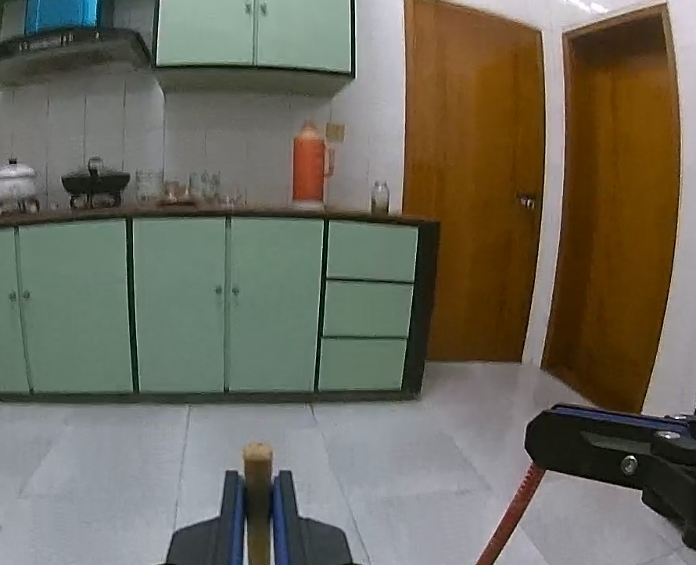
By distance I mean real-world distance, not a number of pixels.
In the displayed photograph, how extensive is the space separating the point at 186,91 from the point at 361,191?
3.226 feet

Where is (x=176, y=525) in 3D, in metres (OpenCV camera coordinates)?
(-0.437, 0.630, 1.078)

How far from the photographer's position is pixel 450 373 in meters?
2.50

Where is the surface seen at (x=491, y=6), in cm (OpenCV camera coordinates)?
(90.6, -164.5, 241.7)

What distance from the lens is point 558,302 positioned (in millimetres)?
2664

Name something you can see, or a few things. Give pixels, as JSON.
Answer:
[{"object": "red chopstick", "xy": [496, 541]}]

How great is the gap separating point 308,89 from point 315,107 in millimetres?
181

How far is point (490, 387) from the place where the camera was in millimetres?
2363

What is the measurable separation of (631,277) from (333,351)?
1606mm

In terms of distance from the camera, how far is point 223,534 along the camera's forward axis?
8.3cm

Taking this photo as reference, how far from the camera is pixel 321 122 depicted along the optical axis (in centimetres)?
230.1

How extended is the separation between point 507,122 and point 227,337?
195.6 centimetres

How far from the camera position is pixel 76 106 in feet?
6.49

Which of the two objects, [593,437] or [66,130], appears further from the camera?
[66,130]

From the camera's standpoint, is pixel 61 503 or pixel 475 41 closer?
pixel 61 503

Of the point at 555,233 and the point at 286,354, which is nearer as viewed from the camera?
the point at 286,354

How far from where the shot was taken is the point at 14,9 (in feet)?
5.80

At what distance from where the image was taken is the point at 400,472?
4.886ft
